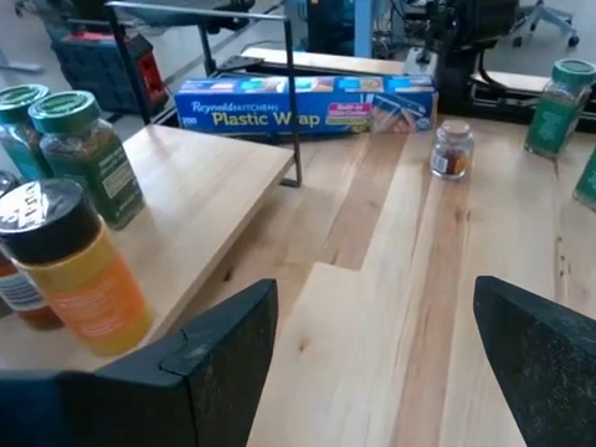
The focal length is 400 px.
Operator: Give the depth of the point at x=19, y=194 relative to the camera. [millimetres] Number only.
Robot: 221
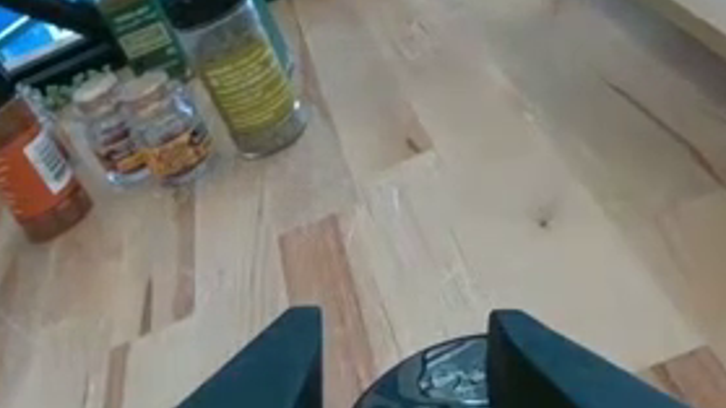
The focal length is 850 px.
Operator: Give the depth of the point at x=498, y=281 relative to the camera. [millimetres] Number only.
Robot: 323
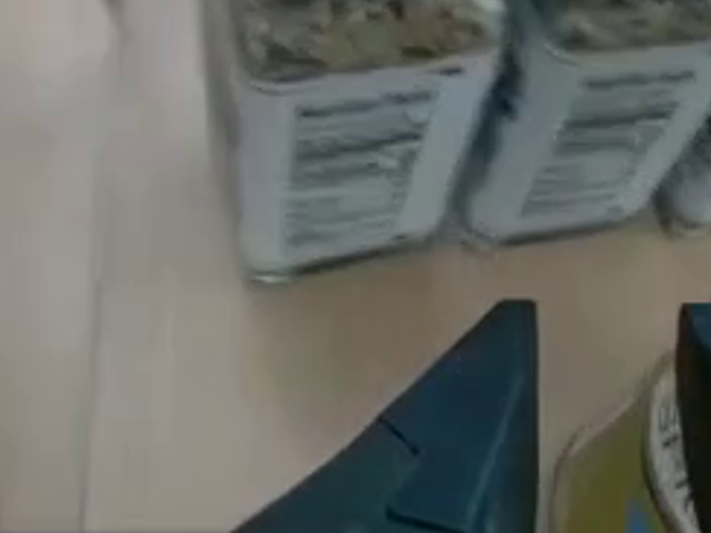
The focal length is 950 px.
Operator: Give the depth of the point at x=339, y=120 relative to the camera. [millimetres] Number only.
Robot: 148
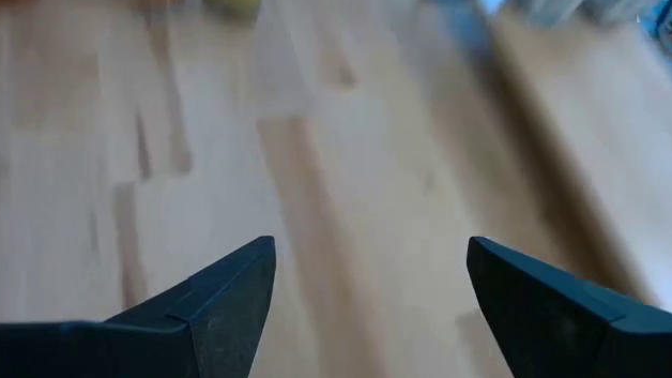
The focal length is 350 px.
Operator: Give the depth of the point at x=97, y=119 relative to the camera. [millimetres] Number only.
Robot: 205
